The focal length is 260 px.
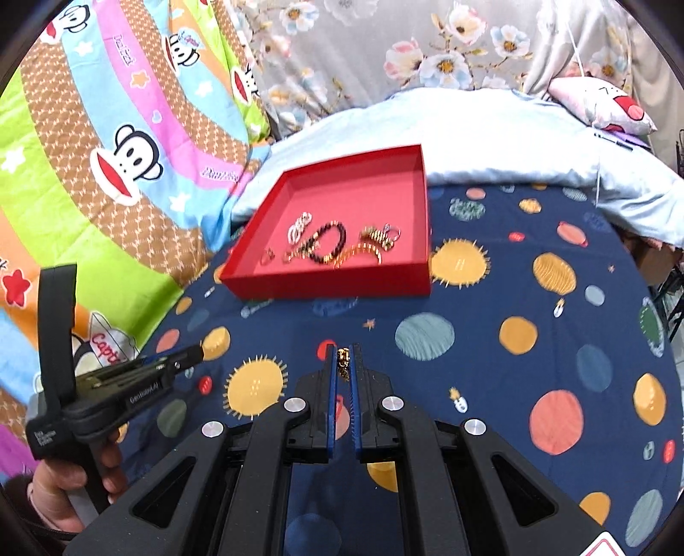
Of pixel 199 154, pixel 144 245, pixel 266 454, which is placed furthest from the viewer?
pixel 199 154

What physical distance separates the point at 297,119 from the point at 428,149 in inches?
35.42

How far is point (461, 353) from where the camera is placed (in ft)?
0.623

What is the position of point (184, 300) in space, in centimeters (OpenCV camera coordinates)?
(-26.8, 2.2, 38.8)

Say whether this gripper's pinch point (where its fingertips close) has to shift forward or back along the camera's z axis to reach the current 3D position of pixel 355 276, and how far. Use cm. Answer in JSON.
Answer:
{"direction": "forward", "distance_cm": 11.0}

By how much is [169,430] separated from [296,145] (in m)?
0.877

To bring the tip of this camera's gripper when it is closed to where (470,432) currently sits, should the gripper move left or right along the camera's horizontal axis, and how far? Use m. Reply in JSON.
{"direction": "right", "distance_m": 0.036}

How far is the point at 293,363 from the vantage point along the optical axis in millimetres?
236

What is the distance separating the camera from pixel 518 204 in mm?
306

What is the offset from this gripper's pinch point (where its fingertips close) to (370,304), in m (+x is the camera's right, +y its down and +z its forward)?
(0.025, -0.020, 0.126)

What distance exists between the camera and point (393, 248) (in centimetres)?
29.8

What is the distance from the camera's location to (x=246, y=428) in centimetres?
7.2

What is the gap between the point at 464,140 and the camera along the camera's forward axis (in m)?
0.451

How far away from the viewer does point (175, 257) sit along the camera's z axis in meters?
0.431

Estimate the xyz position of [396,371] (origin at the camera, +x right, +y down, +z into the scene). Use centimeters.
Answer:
(4.2, 6.6, 19.9)

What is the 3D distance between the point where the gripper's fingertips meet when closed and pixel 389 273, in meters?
0.117

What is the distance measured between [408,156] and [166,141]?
2.005ft

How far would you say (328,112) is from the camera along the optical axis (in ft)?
3.389

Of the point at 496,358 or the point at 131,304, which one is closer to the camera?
the point at 496,358

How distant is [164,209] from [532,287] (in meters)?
0.664

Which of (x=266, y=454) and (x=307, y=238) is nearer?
(x=266, y=454)

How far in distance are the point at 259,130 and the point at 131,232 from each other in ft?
2.343

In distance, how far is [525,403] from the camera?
14.1 cm

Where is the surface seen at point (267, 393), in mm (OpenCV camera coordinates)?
(-69, 96, 219)

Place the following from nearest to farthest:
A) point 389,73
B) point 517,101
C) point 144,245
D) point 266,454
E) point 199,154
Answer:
point 266,454 → point 144,245 → point 199,154 → point 517,101 → point 389,73

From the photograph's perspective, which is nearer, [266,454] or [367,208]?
[266,454]

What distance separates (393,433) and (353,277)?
181 millimetres
